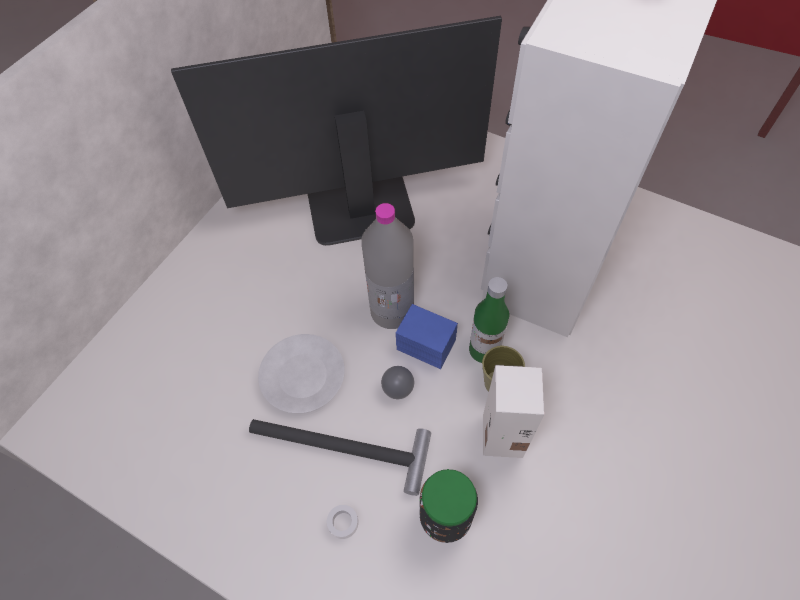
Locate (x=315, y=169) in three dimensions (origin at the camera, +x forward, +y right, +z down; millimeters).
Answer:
(1235, -169, -262)

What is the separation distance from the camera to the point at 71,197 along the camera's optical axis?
103.2 cm

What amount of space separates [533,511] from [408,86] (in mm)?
771

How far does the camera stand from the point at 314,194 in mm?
1385

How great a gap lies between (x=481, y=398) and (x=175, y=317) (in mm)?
629

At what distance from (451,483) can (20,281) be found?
769mm

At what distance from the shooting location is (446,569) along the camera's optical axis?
986mm

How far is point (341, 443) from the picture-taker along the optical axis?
107.1 cm

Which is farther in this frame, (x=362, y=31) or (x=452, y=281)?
(x=362, y=31)

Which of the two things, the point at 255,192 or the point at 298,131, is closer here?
the point at 298,131

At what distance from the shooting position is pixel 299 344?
1.187 metres

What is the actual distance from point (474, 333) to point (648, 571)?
471mm

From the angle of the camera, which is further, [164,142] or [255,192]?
[255,192]

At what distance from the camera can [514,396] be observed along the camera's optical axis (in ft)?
2.978

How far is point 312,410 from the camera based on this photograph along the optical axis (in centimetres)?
111.0

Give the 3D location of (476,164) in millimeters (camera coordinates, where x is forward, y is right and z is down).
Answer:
(1433, 178, -315)

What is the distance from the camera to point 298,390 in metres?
1.147
